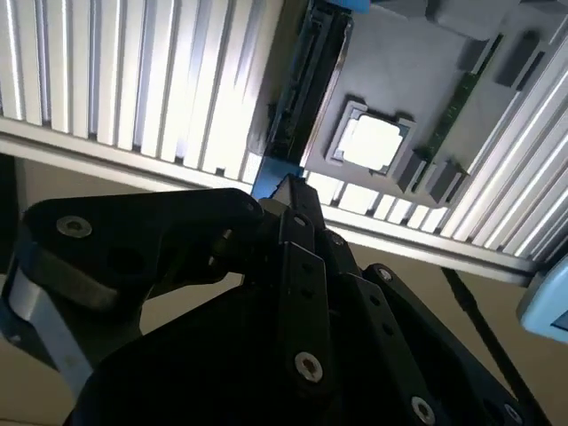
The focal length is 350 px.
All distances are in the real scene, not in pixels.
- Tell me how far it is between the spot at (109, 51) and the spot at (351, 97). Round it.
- 20 centimeters
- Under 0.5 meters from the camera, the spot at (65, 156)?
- yep
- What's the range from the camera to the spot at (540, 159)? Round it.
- 33 centimeters
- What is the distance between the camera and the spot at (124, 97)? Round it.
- 30 centimeters
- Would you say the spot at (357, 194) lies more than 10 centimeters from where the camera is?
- yep
